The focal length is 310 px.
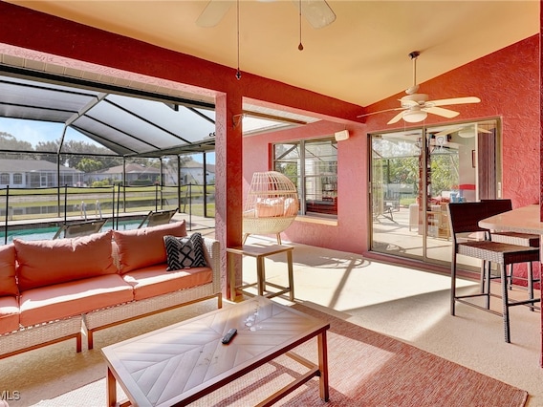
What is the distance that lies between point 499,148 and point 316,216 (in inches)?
135

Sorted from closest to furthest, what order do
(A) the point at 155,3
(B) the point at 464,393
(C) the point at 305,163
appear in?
(B) the point at 464,393 → (A) the point at 155,3 → (C) the point at 305,163

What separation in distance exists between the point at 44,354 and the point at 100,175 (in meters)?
8.35

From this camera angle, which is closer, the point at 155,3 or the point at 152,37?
the point at 155,3

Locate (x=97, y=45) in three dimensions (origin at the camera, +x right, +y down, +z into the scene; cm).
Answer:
(-151, -137, 264)

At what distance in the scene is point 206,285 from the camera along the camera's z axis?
3.16 meters

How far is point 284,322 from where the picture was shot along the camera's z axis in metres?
2.00

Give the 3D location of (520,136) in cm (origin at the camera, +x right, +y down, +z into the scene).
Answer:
(308, -84, 397)

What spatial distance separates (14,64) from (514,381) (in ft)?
15.8

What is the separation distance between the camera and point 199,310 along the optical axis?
10.7 ft

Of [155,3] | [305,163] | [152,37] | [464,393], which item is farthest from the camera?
[305,163]

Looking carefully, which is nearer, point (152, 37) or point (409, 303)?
point (152, 37)

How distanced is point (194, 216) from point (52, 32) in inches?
283

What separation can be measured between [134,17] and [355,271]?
4097mm

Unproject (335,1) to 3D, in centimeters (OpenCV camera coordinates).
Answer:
(54, -171, 265)

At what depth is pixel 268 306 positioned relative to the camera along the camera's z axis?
90.1 inches

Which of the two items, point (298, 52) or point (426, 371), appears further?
point (298, 52)

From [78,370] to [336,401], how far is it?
5.83 feet

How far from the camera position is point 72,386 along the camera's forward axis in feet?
6.49

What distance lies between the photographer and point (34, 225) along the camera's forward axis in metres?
8.17

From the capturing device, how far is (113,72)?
283 centimetres

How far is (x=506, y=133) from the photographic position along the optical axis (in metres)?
4.10

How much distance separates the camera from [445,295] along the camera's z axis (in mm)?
3718
